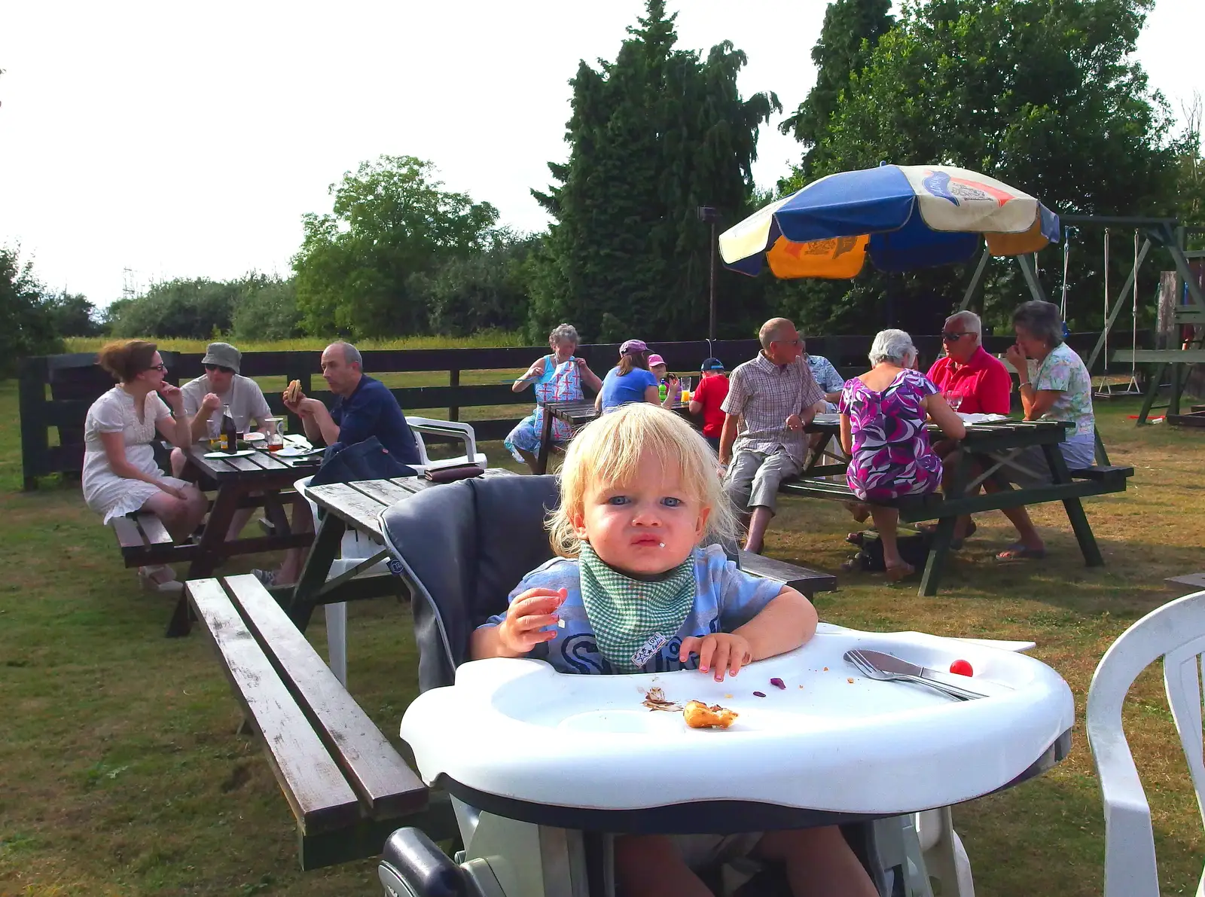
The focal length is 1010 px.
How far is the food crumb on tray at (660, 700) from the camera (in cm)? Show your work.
Endpoints: (650, 688), (678, 710)
Physical span ≈ 6.0 cm
Apparent span = √((678 − 650)² + (710 − 688)²) = 36 px
Depth = focal length × physical span / apparent span = 1010 × 6.0 / 36 = 168.3 cm
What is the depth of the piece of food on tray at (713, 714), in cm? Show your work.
Endpoints: (683, 709), (735, 720)
Physical span ≈ 8.1 cm
Apparent span = √((735 − 683)² + (720 − 709)²) = 53 px
Depth = focal length × physical span / apparent span = 1010 × 8.1 / 53 = 154.4 cm
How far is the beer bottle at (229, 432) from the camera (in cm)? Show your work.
Endpoints: (226, 405), (229, 454)
Physical span ≈ 28.6 cm
Apparent span = √((229 − 226)² + (454 − 405)²) = 49 px
Depth = focal length × physical span / apparent span = 1010 × 28.6 / 49 = 589.5 cm
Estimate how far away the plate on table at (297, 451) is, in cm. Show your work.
Endpoints: (273, 452), (322, 452)
Physical span ≈ 27.6 cm
Apparent span = 322 − 273 = 49 px
Depth = focal length × physical span / apparent span = 1010 × 27.6 / 49 = 568.9 cm
